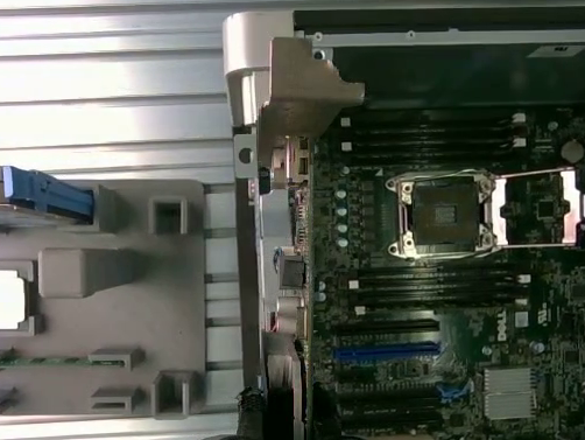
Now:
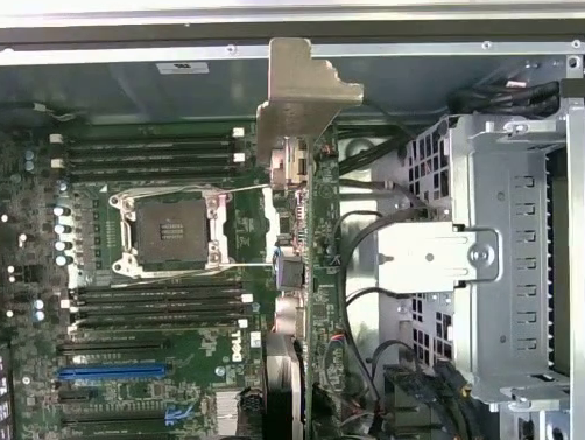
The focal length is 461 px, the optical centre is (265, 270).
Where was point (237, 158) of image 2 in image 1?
[517, 143]
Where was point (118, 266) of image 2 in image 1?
[393, 248]
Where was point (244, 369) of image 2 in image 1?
[508, 348]
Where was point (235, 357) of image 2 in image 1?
[501, 337]
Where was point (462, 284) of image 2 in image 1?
out of view
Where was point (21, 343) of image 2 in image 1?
hidden
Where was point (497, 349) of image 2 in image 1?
out of view
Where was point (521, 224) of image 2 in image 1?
out of view
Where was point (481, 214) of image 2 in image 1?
out of view
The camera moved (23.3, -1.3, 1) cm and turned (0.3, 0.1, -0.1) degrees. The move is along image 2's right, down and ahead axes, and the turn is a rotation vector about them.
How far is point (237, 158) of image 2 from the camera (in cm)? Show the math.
Same point in image 1: (517, 143)
Lens distortion: small
Without the rotation = (517, 143) rotated by (-0.3, -0.1, 0.1) degrees = (516, 146)
Disparity in x = 516 - 237 = 279 px
Pixels from centre = 516 - 265 = 251 px
Depth = (focal length * move right - pixels from centre * move ahead) / disparity = (461 * 23.3 - 251 * 1) / 279 = (10741.3 - 251) / 279 = 10490.3 / 279 = 37.6 cm
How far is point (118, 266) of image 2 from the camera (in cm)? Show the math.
Same point in image 1: (393, 248)
Lens distortion: small
Without the rotation = (393, 248) rotated by (-0.3, -0.1, 0.1) degrees = (392, 251)
Disparity in x = 392 - 118 = 274 px
Pixels from centre = 392 - 265 = 127 px
Depth = (focal length * move right - pixels from centre * move ahead) / disparity = (461 * 23.3 - 127 * 1) / 274 = (10741.3 - 127) / 274 = 10614.3 / 274 = 38.7 cm
